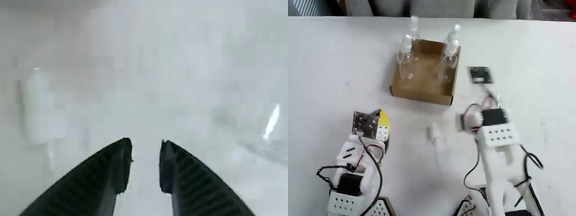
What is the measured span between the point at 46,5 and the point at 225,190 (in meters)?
0.146

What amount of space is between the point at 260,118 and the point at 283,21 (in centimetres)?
5.3

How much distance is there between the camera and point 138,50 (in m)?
0.191

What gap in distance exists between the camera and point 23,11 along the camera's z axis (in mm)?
195

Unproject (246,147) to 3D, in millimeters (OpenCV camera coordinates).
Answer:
(59, 23, 192)

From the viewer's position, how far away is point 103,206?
104mm

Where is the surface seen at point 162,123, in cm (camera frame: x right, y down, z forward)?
(1.1, 0.9, 19.5)

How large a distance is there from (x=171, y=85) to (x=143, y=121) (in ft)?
0.089

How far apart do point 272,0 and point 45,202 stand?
0.152m

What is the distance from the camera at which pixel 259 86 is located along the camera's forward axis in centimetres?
18.6

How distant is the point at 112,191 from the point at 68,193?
0.018m

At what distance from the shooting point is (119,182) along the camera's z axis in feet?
0.407

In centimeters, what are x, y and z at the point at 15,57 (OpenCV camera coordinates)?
(-7.4, -2.9, 19.8)

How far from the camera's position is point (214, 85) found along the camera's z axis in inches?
7.42

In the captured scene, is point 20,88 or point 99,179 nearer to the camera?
point 99,179

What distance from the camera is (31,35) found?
0.643 feet

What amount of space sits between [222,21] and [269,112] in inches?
2.24

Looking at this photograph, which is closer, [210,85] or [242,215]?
[242,215]

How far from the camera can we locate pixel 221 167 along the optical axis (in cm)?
19.5

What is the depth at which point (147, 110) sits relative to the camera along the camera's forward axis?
19.5 cm
